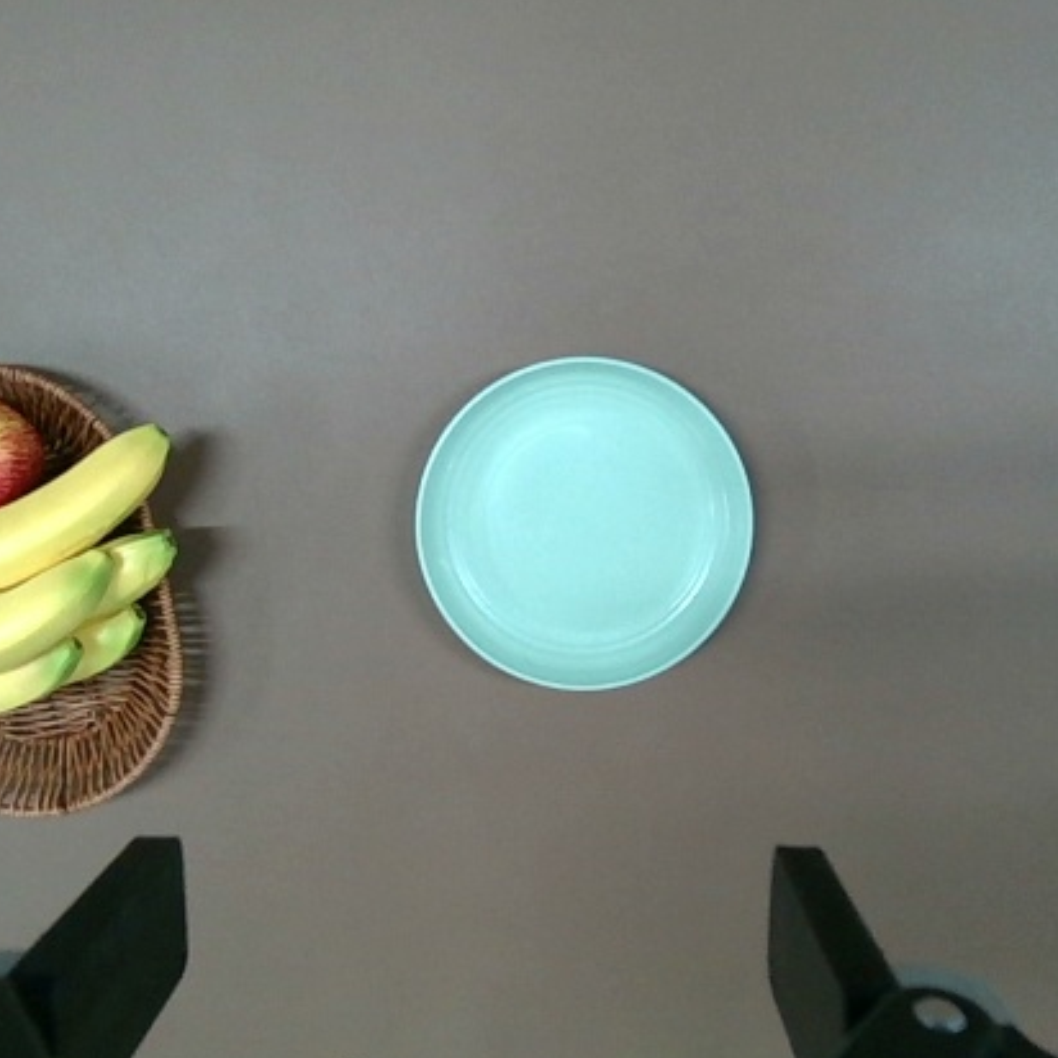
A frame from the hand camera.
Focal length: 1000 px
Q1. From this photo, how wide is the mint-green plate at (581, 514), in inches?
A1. 7.8 inches

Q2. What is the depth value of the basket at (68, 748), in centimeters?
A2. 62.6 centimeters

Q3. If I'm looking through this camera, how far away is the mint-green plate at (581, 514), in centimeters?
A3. 60.5 centimeters

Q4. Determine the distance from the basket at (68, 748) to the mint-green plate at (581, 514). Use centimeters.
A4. 35.6 centimeters

